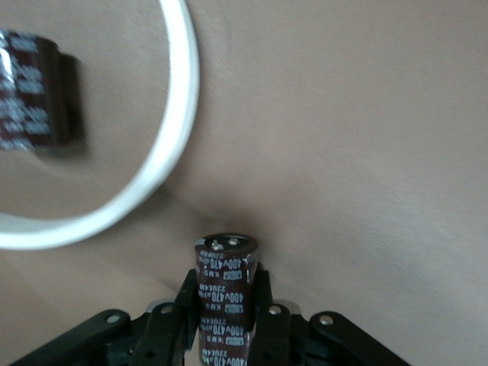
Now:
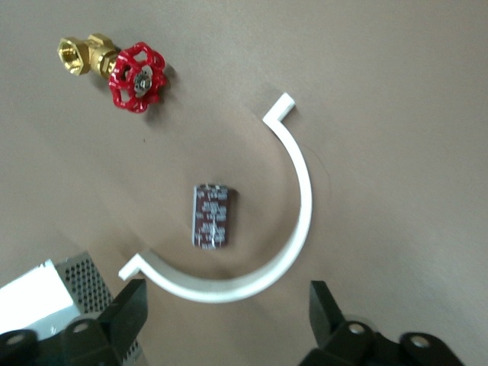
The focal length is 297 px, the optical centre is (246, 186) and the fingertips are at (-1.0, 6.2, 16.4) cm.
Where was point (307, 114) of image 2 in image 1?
out of view
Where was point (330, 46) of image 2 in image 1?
out of view
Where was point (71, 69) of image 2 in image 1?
out of view
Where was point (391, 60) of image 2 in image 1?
out of view
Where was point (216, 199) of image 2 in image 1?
[11, 49]
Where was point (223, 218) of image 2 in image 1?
[37, 89]
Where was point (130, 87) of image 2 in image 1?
out of view
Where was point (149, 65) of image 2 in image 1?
out of view
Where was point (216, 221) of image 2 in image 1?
[21, 94]
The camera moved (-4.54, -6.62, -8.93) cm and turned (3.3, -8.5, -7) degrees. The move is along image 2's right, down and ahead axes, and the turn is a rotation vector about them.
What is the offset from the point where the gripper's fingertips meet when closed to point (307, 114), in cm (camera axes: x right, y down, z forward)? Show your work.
In image 1: out of view, so can't triangulate
Estimated depth ≈ 23.0 cm
Right of the camera = (x − centre x) × depth / focal length = (307 − 246) × 23.0 / 297 = 4.7 cm
Down from the camera = (y − centre y) × depth / focal length = (114 − 186) × 23.0 / 297 = -5.6 cm
Offset = (right, down, depth) − fingertips = (4.7, -5.6, 23.0) − (-1.0, 6.2, 16.4) = (5.7, -11.8, 6.6) cm
Between the fingers? no
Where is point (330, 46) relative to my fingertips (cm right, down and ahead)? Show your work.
In image 1: out of view, so can't triangulate
Estimated depth ≈ 22.2 cm
Right of the camera = (x − centre x) × depth / focal length = (330 − 246) × 22.2 / 297 = 6.3 cm
Down from the camera = (y − centre y) × depth / focal length = (46 − 186) × 22.2 / 297 = -10.5 cm
Offset = (right, down, depth) − fingertips = (6.3, -10.5, 22.2) − (-1.0, 6.2, 16.4) = (7.3, -16.7, 5.8) cm
Between the fingers? no
